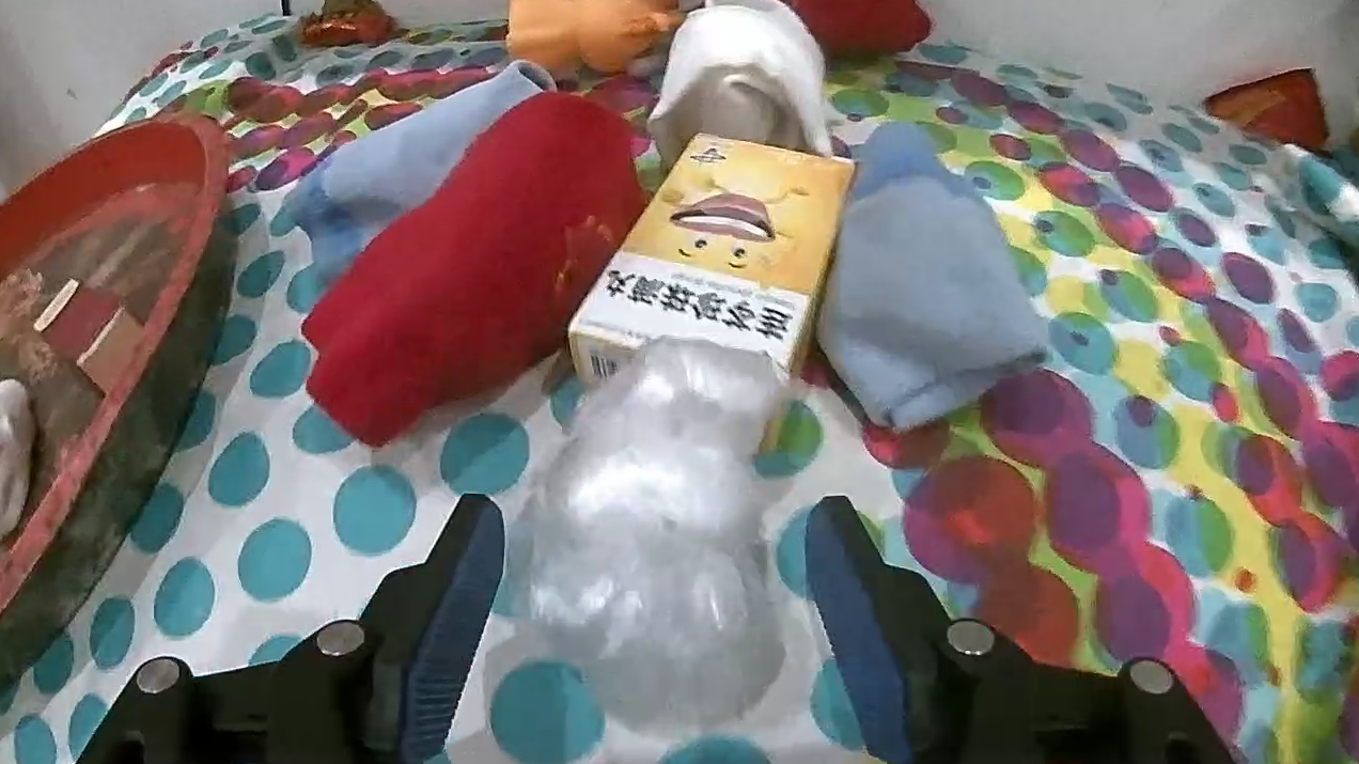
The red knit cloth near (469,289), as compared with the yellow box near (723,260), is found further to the left in the image.
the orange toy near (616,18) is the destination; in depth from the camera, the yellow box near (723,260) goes farther
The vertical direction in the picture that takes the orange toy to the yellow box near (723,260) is down.
